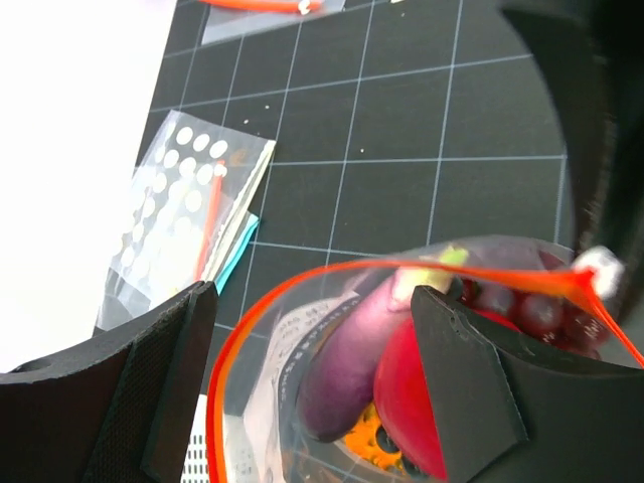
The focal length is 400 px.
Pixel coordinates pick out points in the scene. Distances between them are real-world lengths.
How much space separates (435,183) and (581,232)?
0.908 feet

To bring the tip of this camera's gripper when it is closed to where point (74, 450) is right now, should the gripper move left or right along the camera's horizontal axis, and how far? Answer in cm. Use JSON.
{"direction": "left", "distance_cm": 3.7}

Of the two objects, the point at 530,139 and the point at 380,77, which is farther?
the point at 380,77

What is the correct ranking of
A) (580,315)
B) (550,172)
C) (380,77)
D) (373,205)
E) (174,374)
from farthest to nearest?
(380,77) → (373,205) → (550,172) → (580,315) → (174,374)

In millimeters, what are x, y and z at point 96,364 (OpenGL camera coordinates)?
(-42, -22, -72)

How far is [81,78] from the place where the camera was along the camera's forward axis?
1.998 feet

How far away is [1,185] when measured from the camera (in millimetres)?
535

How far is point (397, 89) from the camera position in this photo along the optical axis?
438 millimetres

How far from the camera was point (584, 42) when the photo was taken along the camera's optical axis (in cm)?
7.5

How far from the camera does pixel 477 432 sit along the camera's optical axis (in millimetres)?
89

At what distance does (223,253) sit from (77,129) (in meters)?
0.335

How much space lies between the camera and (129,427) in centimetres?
8.0

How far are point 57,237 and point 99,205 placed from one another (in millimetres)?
81

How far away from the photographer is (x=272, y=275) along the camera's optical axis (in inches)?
18.53

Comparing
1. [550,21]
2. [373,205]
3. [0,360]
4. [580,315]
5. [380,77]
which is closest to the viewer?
[550,21]

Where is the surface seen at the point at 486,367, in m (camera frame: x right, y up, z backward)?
(0.035, -0.026, -0.084)

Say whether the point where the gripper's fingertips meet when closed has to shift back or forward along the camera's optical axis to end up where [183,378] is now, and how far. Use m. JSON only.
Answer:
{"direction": "back", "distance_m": 0.038}

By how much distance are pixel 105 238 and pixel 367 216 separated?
0.468 m

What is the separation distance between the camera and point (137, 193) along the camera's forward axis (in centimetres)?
63.4

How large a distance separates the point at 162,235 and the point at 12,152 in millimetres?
231

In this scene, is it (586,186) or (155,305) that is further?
(155,305)

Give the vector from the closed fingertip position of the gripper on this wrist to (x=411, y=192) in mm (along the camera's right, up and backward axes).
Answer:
(93, 70, -255)

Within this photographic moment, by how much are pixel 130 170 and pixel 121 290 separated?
207mm

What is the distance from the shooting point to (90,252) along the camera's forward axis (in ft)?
2.107

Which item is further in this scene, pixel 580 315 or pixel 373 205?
pixel 373 205

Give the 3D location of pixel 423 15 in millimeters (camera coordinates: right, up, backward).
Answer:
(113, 258, -443)

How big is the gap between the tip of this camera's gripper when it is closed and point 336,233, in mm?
291
